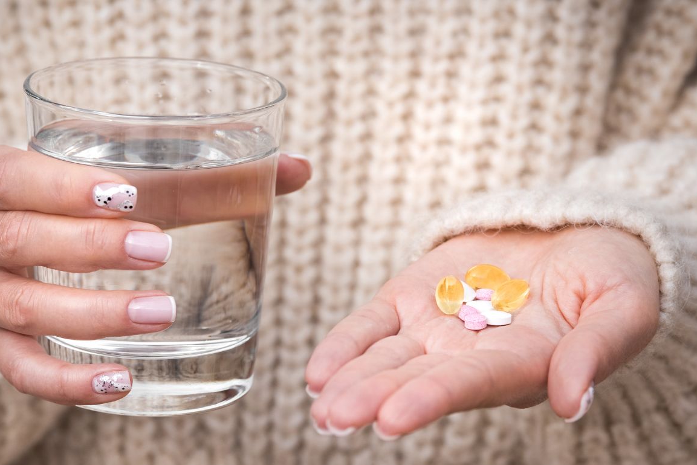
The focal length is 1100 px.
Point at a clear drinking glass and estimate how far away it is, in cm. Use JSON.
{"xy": [180, 195], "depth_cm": 30.8}
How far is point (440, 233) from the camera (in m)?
0.367
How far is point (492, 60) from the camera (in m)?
0.449
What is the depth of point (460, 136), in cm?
45.6
